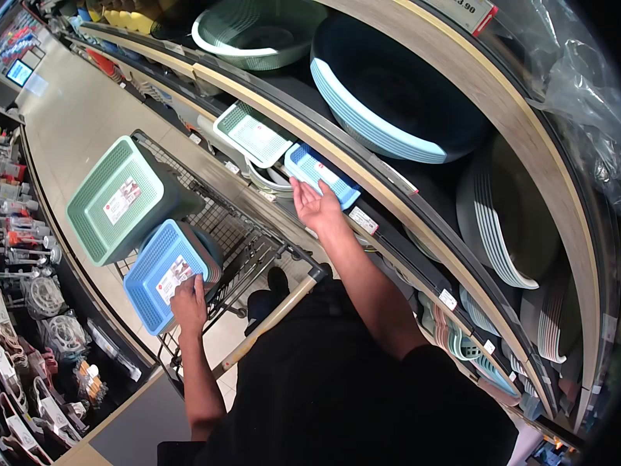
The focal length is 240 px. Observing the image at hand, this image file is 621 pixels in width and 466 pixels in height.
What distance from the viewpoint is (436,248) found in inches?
16.10

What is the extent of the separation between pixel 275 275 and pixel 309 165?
0.88 m

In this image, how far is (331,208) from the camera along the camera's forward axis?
0.46 m

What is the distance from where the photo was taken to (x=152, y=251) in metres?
0.55

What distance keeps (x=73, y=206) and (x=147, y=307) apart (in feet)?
1.25

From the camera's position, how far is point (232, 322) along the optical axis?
122.7cm

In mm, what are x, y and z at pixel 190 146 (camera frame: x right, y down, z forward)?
(-775, -576, 1359)

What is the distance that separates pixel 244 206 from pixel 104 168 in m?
0.95

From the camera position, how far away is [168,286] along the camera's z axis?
566 millimetres

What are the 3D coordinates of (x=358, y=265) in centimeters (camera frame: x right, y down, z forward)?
(8.6, 5.6, 41.3)

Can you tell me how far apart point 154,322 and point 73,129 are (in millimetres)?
2328

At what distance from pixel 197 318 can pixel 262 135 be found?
0.56 m

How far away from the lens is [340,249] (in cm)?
43.2

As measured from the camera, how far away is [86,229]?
46.2cm

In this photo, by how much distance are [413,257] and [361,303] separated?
397 millimetres

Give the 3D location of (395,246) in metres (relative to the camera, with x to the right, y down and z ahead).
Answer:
(0.270, 0.041, 0.721)

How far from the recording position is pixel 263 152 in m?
0.68

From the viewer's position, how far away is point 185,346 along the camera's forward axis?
410mm
